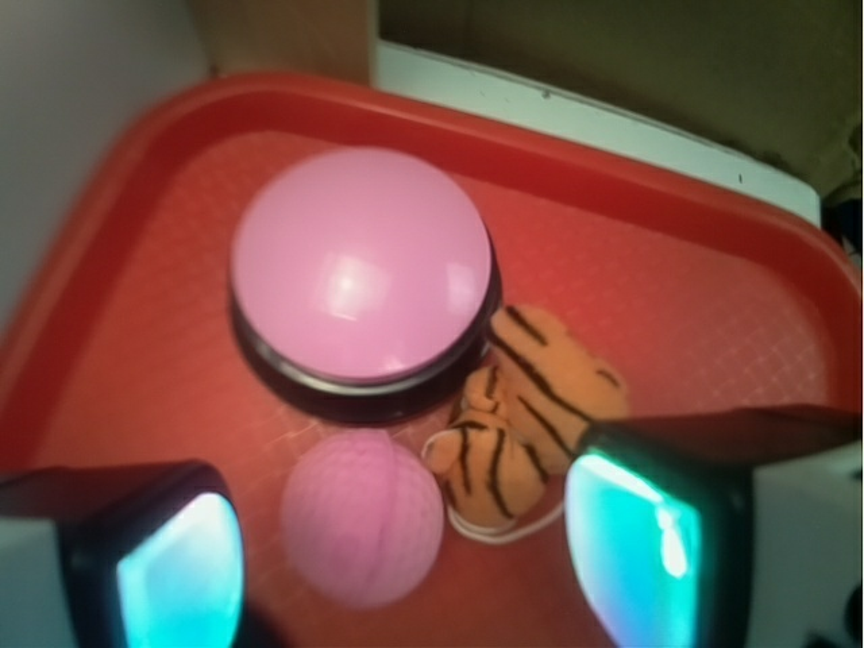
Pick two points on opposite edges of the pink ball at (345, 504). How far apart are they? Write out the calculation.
Real size ≈ 4.2 cm
Opposite edges: (297, 462), (425, 575)
Size in pixels = √((425 − 297)² + (575 − 462)²) = 171 px
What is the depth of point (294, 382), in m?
0.12
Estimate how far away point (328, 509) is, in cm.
10.0
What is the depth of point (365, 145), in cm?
17.5
